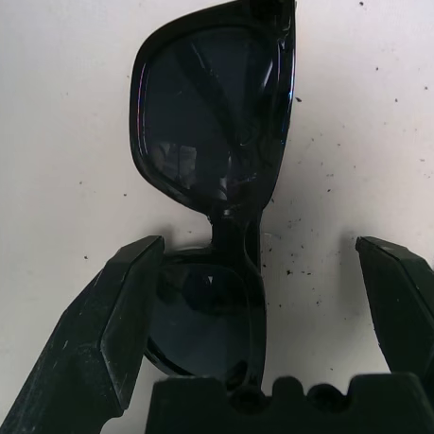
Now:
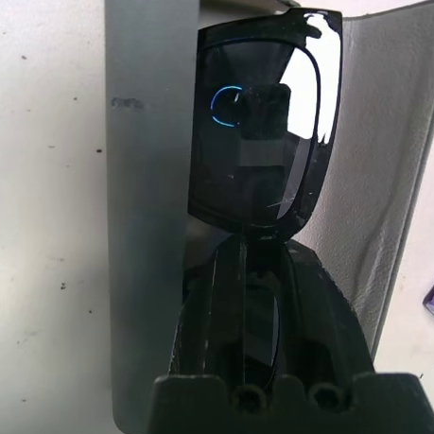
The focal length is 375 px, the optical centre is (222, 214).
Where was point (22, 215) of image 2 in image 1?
[385, 211]
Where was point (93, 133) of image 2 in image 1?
out of view
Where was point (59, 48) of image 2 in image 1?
out of view
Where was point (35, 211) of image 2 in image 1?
[395, 209]
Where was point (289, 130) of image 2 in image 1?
out of view
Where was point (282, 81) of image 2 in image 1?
out of view
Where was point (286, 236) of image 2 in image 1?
on the gripper
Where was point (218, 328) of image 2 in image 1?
on the gripper
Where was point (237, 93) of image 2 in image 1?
out of view
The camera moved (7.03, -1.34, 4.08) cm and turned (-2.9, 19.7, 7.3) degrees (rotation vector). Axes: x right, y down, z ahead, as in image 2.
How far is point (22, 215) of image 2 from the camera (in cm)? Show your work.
In image 1: (385, 211)
Lens distortion: small
With the camera's turn undone = (385, 211) rotated by (2.9, -19.7, -7.3) degrees = (245, 182)
Shift in x = 245 - 22 = 223 px
Pixels from centre = 245 - 222 = 23 px
Depth = (focal length · move right - pixels from centre · move ahead) / shift = (375 · 7.03 - 23 · 4.08) / 223 = (2636.25 - 93.84) / 223 = 2542.41 / 223 = 11.4 cm
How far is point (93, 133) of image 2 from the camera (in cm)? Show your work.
In image 1: out of view, so can't triangulate
Estimated depth ≈ 11.3 cm
